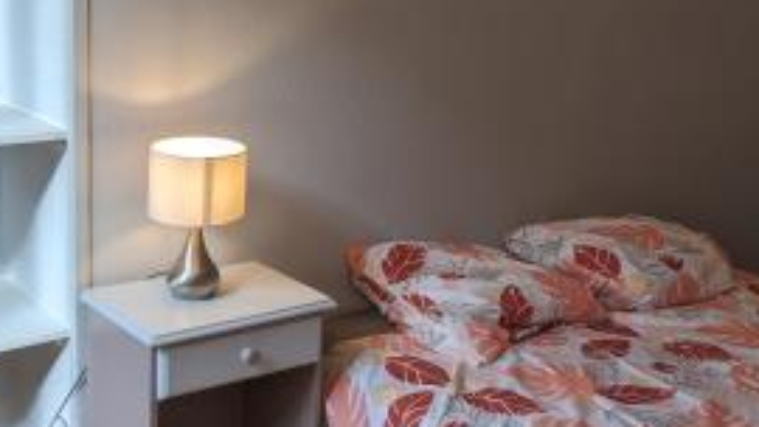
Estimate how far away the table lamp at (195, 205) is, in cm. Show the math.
Opposite edges: (197, 135), (197, 299)
Physical size ≈ 34.2 cm
Size in the image = 299 - 135 = 164 px
Focal length ≈ 1160 px
Distance from the camera = focal length × physical size / size in the image = 1160 × 34.2 / 164 = 241.9 cm
